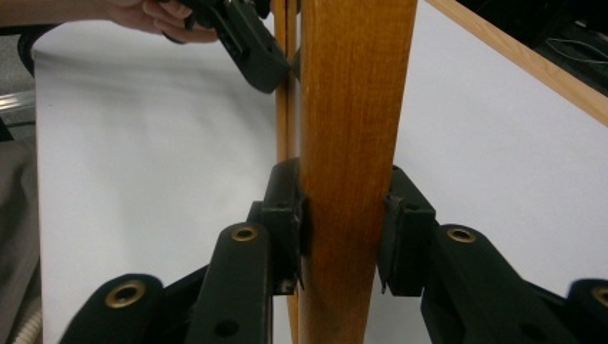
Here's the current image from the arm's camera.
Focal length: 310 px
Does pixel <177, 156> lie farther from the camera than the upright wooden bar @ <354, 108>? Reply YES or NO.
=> YES
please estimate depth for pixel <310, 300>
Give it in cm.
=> Roughly 9.8 cm
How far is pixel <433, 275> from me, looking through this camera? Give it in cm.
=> Roughly 7.4 cm
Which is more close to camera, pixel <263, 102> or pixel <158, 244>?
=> Pixel <158, 244>
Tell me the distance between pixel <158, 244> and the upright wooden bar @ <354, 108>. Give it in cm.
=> Roughly 19.4 cm
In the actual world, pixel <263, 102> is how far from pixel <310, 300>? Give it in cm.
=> Roughly 24.2 cm
